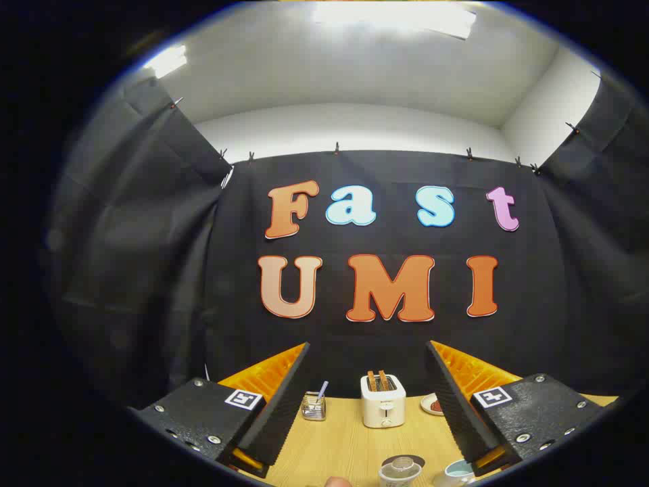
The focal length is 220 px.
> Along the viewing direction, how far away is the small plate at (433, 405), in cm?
Maybe 47.5 centimeters.
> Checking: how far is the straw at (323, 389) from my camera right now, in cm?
Looks like 55.8 centimeters.
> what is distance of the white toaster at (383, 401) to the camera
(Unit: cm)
I'd estimate 39.9 centimeters.
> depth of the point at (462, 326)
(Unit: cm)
Roughly 69.2 centimeters from the viewpoint.
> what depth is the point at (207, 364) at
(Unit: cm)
About 76.9 centimeters from the camera.
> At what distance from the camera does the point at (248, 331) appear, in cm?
I'd say 82.3 centimeters.
